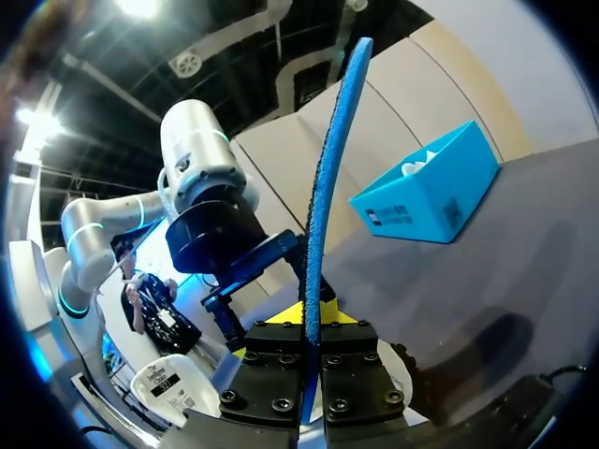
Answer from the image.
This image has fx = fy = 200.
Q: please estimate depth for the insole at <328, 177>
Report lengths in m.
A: 0.076
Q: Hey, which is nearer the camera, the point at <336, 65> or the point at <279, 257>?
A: point at <279, 257>
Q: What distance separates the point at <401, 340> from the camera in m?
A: 0.198
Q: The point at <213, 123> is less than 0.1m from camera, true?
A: No.
